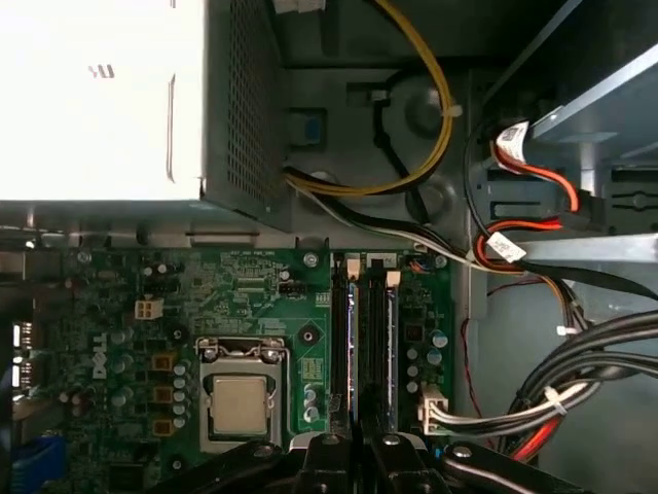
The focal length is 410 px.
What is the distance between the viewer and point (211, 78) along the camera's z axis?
93 mm

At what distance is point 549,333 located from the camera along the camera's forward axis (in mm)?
243

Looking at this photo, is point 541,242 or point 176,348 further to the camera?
point 176,348

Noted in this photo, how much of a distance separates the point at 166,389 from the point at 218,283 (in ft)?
0.217

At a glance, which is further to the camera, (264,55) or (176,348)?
(176,348)

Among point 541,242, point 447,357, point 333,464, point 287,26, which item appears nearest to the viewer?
point 333,464

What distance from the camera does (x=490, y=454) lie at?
10.3 cm

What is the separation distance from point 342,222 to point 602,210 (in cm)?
12.9

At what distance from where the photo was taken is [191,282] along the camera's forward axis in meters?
0.234

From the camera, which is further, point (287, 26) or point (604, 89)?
point (287, 26)

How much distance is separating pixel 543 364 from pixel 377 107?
0.531 ft

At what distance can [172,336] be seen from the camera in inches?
9.15

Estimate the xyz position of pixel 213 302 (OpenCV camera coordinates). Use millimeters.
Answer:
(-65, 28, 233)

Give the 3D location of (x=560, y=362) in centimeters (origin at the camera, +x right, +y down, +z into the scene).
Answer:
(10.1, 4.8, 17.6)

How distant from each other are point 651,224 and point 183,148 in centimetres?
25.7

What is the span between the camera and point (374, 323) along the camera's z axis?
0.711ft

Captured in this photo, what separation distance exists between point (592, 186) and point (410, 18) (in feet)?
0.467

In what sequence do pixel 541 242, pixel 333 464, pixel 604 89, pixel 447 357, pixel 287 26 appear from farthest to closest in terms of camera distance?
pixel 447 357, pixel 287 26, pixel 541 242, pixel 604 89, pixel 333 464

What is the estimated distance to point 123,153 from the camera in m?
0.091

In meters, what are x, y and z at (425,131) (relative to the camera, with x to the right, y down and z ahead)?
(0.057, -0.071, 0.239)

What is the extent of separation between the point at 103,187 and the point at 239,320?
5.94 inches

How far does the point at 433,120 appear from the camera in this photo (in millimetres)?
239

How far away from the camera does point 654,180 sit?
0.230 metres
